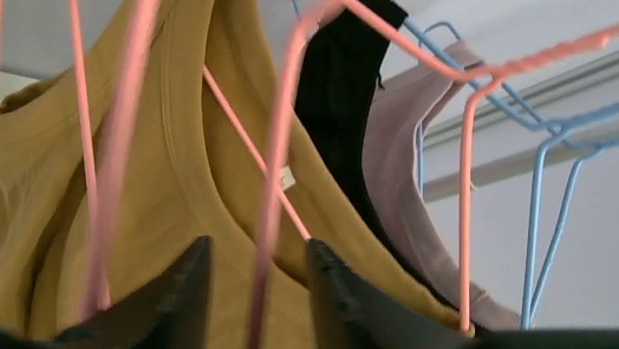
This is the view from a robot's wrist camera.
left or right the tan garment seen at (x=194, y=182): left
